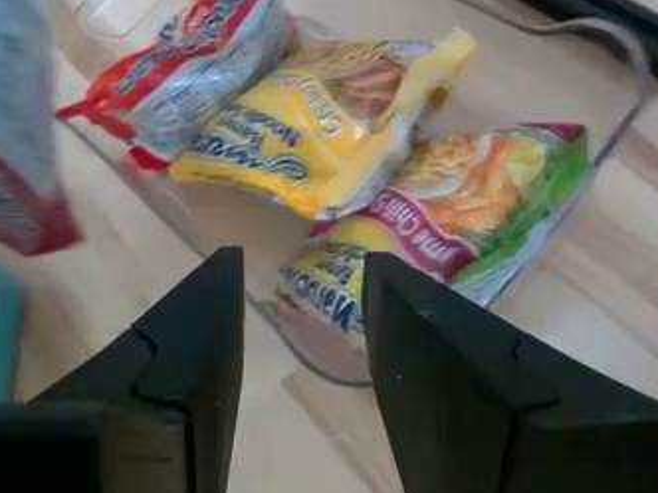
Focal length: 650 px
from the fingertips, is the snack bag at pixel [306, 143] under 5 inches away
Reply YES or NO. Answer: NO
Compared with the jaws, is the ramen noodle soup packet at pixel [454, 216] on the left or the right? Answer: right
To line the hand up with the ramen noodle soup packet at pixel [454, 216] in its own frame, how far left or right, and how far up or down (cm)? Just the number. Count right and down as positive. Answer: (6.7, 4.6)
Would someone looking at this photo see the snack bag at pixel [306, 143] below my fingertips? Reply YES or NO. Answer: NO
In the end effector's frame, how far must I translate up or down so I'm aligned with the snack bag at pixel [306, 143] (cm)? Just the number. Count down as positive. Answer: 3.6
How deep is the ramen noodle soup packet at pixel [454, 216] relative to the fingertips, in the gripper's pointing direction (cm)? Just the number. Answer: 12.2
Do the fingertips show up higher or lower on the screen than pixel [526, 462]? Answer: higher
